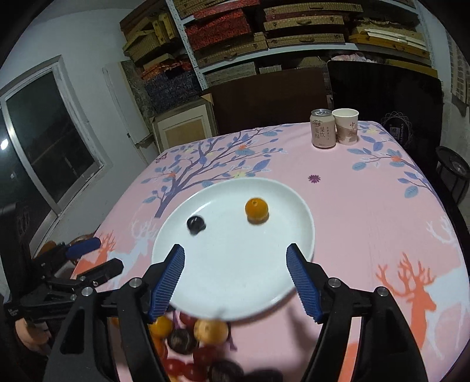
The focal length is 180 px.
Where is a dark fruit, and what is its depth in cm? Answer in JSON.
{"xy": [196, 224], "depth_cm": 30.3}
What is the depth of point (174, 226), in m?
0.324
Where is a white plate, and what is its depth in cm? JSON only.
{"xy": [235, 264], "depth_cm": 25.1}
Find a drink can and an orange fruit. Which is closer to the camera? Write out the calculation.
Drink can: at (323, 128), depth ≈ 37.3 cm
Orange fruit: at (256, 209), depth ≈ 27.7 cm
Comparison: 27.7 < 37.3
Closer to the camera: orange fruit
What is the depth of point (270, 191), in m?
0.317
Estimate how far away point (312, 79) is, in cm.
92.3
